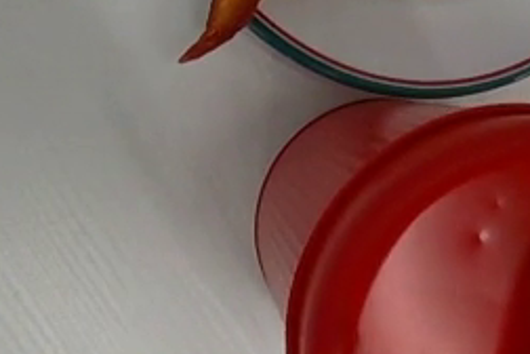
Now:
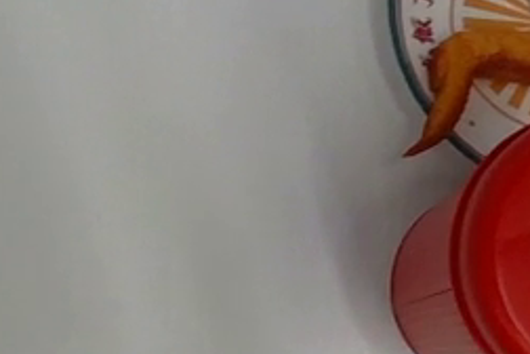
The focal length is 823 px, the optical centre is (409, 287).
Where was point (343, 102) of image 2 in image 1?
out of view
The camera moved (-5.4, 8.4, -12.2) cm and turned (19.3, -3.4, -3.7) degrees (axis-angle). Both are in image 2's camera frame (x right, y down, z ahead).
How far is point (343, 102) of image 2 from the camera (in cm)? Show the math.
Same point in image 1: out of view, so can't triangulate
Depth by eye: about 43.9 cm
